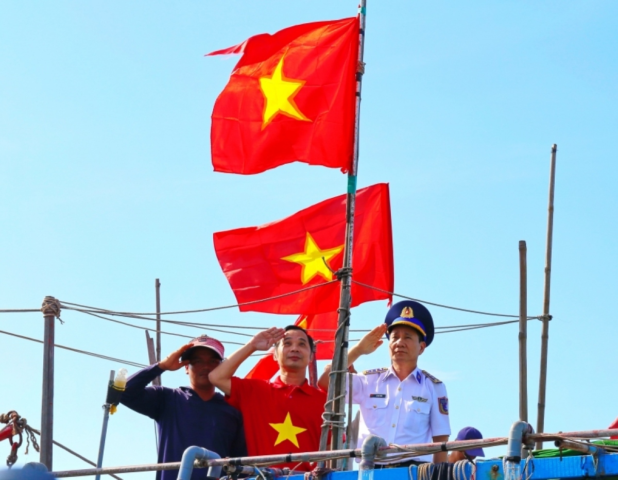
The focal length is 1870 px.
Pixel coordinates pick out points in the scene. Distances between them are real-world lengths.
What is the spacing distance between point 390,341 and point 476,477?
4.14 meters

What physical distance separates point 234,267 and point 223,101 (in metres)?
1.87

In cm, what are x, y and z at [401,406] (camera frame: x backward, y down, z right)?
(-1476, 131, 73)

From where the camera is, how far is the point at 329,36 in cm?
2028

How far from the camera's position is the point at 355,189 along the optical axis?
709 inches

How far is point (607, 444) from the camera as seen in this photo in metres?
11.3

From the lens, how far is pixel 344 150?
61.6 feet

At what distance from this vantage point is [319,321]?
22142mm

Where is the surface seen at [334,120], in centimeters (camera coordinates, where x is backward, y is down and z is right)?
(-1917, -122, 26)

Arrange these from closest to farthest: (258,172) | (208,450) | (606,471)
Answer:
1. (606,471)
2. (208,450)
3. (258,172)

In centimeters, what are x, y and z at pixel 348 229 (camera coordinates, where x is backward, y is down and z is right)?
(-1716, -10, 36)

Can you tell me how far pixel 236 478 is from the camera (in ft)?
43.4

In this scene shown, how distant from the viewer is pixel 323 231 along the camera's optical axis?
70.4 feet

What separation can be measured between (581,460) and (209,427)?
4.82 metres

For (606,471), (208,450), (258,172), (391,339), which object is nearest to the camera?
(606,471)

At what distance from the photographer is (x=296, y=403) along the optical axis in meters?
15.6

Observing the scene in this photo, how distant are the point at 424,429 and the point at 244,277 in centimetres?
651

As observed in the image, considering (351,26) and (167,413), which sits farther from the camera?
(351,26)

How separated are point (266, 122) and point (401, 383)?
5.50 m

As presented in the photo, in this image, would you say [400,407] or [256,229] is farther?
[256,229]

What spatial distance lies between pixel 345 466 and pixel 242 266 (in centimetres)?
762

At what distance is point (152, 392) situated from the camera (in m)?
15.7

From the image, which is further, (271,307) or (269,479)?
(271,307)
